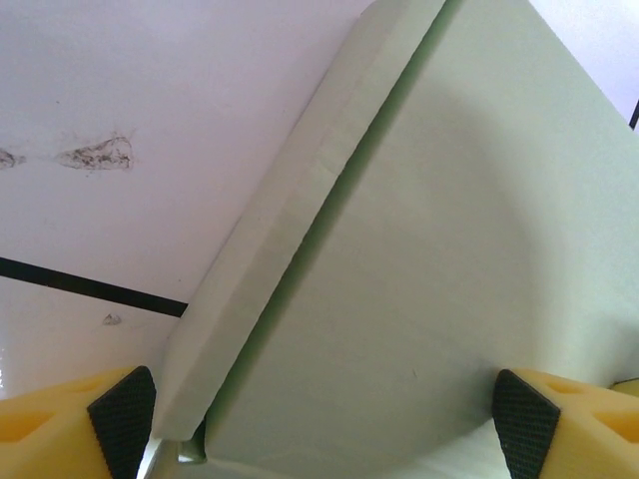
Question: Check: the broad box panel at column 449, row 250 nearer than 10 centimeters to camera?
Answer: yes

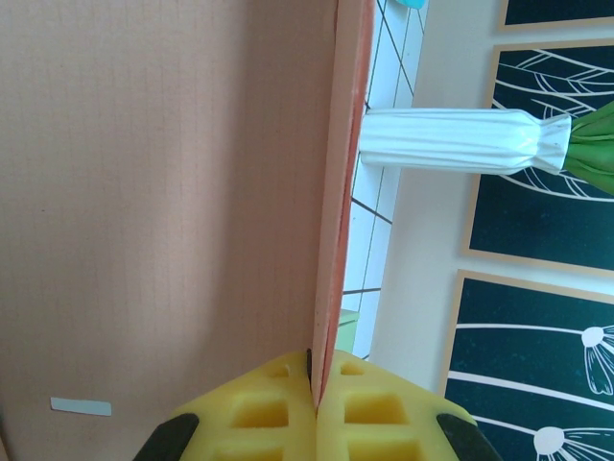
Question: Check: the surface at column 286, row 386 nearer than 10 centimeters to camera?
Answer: yes

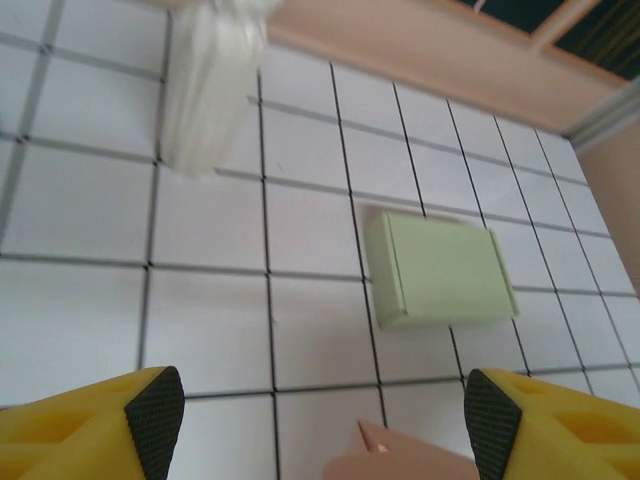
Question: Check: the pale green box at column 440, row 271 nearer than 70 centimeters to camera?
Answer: yes

